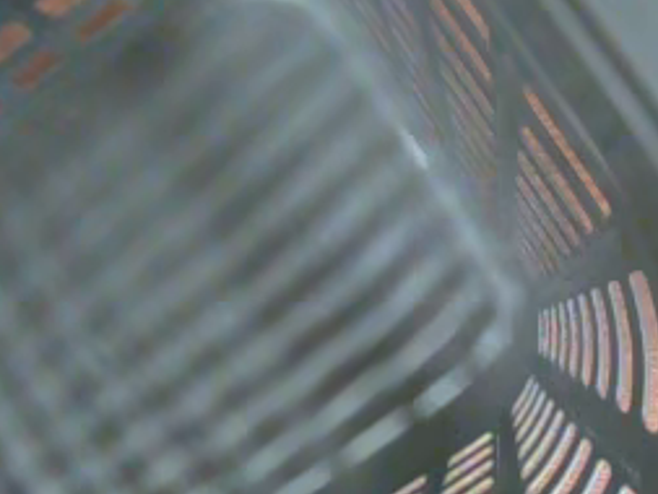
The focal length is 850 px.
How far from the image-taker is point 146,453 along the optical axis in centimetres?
38.0

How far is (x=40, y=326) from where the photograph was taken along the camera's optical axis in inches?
15.70

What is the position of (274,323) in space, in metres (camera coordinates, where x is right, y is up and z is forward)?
(-0.022, -0.033, 0.370)

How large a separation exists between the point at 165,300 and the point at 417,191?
0.123 metres

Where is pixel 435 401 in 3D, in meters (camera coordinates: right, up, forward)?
(0.045, -0.065, 0.348)

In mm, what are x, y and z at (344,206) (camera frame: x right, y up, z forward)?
(8, 17, 365)

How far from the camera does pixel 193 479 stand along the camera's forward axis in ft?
1.225

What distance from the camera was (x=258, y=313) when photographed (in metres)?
0.372

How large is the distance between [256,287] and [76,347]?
8.9 centimetres

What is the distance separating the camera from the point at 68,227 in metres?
0.399

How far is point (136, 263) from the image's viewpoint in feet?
1.280

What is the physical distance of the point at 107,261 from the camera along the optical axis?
39.3 cm

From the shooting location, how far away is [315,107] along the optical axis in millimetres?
371

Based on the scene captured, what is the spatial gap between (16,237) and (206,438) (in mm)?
130

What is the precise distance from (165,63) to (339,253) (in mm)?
119

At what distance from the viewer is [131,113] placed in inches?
15.50
